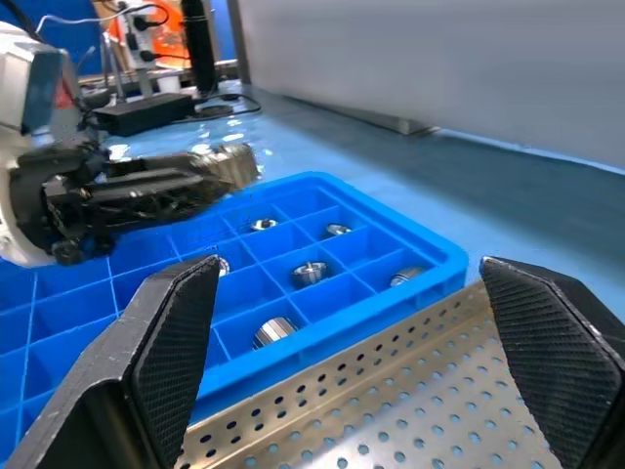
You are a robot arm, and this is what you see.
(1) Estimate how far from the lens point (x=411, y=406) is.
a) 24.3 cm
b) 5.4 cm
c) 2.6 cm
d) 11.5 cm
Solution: a
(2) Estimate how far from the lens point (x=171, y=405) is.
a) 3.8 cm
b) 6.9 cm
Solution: b
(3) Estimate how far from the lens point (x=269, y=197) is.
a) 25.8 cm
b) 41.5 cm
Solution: b
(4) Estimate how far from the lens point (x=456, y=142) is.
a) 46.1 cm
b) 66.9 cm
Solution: b
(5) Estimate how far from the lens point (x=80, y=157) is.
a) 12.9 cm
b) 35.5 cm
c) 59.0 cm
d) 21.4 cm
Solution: d
